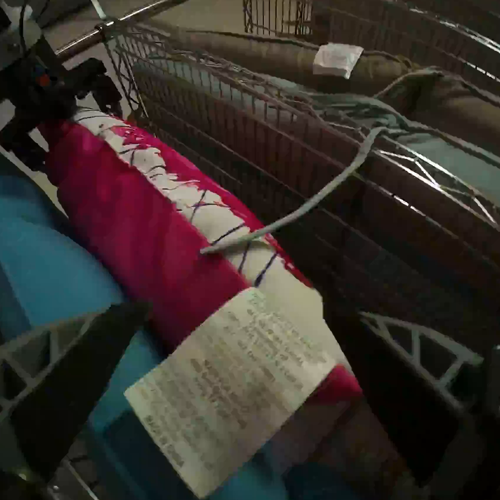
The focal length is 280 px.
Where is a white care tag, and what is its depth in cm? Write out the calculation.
Position in the image: (231, 385)
Opposite edges: (160, 449), (295, 329)
Size in the image = √((295 - 160)² + (449 - 329)²) = 181 px
Real size ≈ 9.2 cm
Depth = focal length · real size / size in the image = 280 · 9.2 / 181 = 14.2 cm
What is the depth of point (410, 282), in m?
0.37
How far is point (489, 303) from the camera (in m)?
0.28
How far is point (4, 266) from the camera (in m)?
0.20
